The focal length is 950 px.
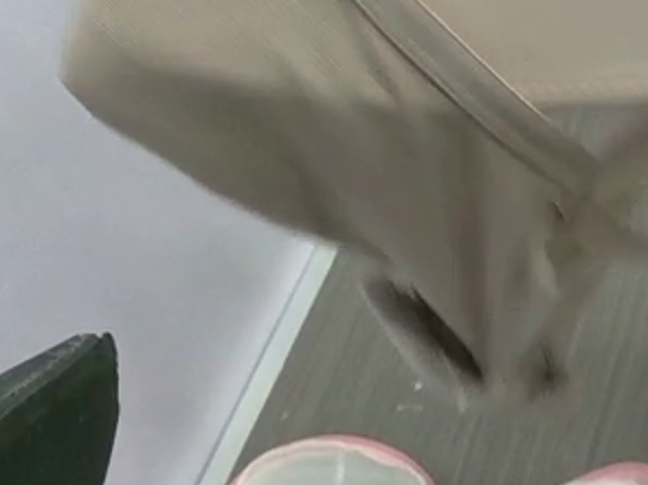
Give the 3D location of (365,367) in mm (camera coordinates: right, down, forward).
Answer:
(31, 88, 670)

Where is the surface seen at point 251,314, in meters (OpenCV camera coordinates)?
(-0.052, 0.053, 0.712)

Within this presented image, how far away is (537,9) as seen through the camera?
16.1 cm

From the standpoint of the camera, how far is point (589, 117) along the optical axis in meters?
0.160

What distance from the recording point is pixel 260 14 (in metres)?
0.156

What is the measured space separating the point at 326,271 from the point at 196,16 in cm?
58.4

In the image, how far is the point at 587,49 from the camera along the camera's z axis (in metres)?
0.160

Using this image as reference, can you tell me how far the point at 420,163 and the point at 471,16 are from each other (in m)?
0.026

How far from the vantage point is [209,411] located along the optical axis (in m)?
0.689

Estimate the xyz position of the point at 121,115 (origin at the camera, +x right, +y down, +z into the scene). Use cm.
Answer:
(-3.3, -2.1, 16.0)

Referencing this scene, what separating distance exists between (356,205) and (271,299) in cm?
56.4

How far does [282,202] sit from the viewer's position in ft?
0.560

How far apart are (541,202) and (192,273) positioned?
0.500m

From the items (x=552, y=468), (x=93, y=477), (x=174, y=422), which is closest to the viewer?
(x=93, y=477)

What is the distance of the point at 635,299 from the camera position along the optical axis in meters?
0.618

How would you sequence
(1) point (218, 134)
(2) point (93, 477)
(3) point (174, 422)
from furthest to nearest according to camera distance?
1. (3) point (174, 422)
2. (1) point (218, 134)
3. (2) point (93, 477)

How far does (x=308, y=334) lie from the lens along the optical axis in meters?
0.705

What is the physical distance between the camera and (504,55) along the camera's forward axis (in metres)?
0.158

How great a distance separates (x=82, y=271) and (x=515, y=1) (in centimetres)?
45.2

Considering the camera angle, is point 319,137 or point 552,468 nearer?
point 319,137

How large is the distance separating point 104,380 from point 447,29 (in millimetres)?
78

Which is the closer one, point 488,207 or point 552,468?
point 488,207

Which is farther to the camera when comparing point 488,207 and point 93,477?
point 488,207
